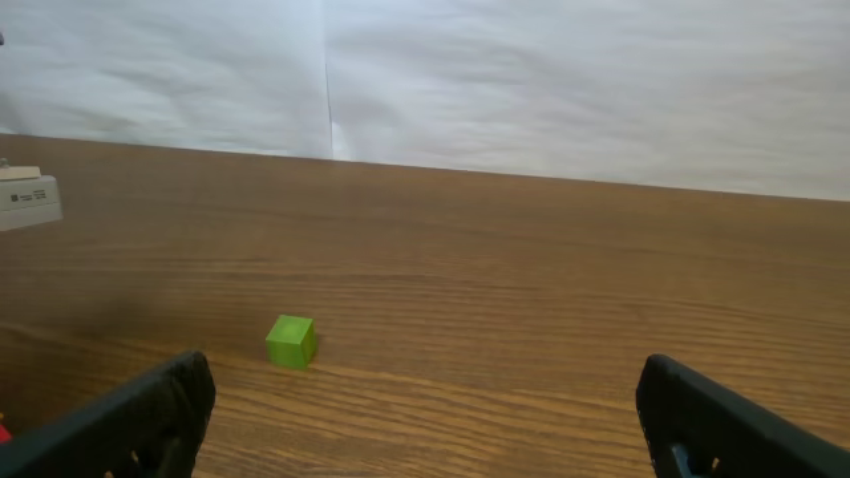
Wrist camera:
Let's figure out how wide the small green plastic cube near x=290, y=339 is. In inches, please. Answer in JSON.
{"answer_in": 1.4}
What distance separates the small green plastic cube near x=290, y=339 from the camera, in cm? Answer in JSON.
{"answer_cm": 30.5}
